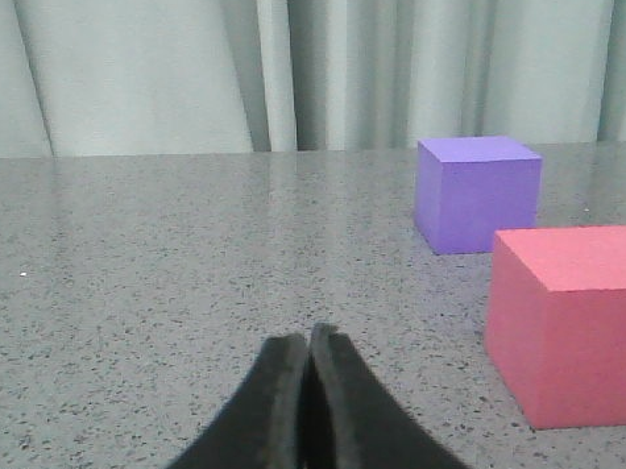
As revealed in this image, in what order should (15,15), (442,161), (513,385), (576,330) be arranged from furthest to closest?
(15,15)
(442,161)
(513,385)
(576,330)

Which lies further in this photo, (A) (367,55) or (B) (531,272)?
(A) (367,55)

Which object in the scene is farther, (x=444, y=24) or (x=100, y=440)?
(x=444, y=24)

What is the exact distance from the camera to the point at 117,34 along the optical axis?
0.602m

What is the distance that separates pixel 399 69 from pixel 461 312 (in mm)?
380

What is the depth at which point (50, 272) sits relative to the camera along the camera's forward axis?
38.7 cm

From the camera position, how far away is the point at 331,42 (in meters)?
0.619

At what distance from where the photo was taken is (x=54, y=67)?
0.612 meters

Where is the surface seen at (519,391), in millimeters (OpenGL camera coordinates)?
(82, -62, -259)

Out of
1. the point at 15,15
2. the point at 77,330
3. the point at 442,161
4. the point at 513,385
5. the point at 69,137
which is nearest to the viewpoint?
the point at 513,385

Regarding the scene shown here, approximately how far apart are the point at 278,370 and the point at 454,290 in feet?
0.875

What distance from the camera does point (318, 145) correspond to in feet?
2.203

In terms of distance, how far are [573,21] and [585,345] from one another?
0.485 metres

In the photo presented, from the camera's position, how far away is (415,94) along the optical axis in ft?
2.138

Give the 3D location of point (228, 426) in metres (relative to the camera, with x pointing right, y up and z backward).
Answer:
(-0.011, -0.025, -0.084)

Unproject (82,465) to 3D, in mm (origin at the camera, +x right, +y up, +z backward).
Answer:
(-82, -82, -232)

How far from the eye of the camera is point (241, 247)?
420 mm

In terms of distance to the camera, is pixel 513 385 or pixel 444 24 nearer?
pixel 513 385

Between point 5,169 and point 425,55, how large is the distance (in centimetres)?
41.2

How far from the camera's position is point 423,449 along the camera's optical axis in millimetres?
79

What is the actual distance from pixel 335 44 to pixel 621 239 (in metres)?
0.407

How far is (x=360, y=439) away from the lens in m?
0.081

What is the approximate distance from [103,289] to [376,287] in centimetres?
15.3
